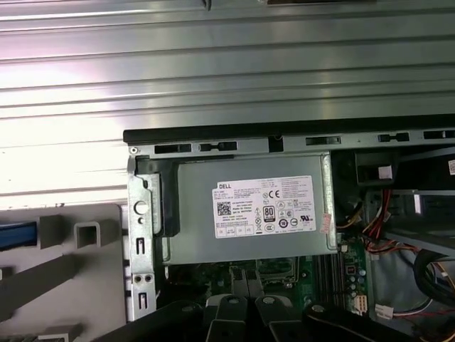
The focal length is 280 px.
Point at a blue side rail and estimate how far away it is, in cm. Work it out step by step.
Pixel: (14, 236)
Edge pixels: (17, 224), (19, 246)
Apparent size = √((19 - 17)² + (246 - 224)²) = 22 px
True size ≈ 2.5 cm
Depth = focal length · true size / apparent size = 280 · 2.5 / 22 = 31.8 cm
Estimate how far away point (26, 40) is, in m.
0.381
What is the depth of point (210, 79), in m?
0.382
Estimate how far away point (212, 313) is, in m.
0.110
